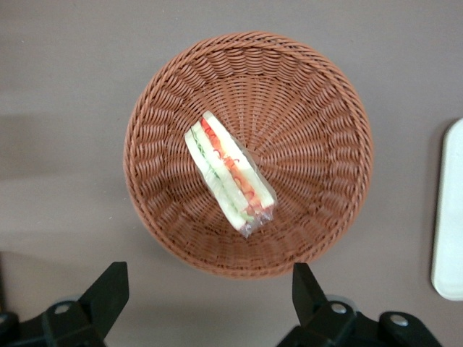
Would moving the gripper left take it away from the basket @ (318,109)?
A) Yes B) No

A)

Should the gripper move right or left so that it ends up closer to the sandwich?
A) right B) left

A)

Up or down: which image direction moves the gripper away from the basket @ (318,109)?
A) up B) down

B)

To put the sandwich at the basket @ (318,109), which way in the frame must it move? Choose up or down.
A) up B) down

A)

